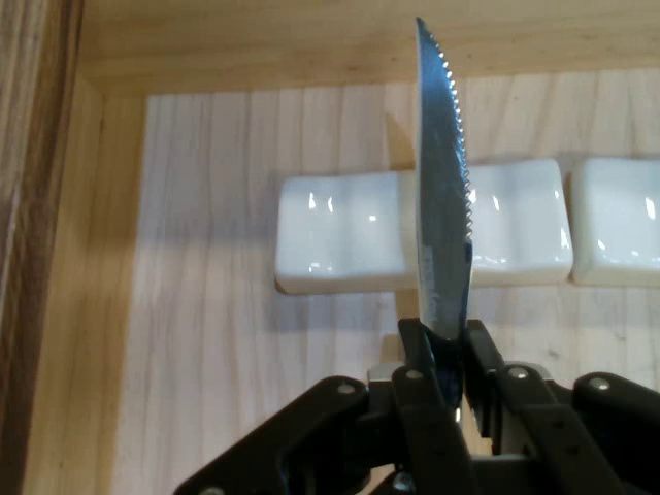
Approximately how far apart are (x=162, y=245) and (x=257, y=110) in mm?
70

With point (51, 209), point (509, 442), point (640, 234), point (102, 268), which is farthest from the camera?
point (102, 268)

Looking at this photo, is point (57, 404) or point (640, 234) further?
point (57, 404)

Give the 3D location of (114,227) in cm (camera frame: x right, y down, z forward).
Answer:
(-9.0, -0.8, 26.3)

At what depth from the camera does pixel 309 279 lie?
0.228 m

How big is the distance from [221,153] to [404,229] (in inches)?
3.54

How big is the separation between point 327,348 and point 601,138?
0.133 meters

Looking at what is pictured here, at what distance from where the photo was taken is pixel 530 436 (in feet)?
0.351

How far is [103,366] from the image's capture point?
0.248m

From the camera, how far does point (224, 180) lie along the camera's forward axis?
0.859ft

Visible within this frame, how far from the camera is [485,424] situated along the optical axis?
0.147 metres

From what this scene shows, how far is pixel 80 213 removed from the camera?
258 mm

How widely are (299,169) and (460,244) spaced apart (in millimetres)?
111

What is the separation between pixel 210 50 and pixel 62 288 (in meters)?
0.109

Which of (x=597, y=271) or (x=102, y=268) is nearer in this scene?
(x=597, y=271)

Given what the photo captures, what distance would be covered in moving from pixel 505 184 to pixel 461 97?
0.048m

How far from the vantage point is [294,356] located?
0.237 m

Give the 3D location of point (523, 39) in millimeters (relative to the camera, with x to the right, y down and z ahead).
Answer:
(71, -76, 231)

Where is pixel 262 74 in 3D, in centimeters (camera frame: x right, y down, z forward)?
(-2.8, -7.0, 25.5)

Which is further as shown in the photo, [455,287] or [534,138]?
[534,138]

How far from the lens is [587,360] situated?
0.224 meters

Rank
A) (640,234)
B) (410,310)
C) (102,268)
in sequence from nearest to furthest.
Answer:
(640,234), (410,310), (102,268)

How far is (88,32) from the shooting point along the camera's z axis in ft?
0.750
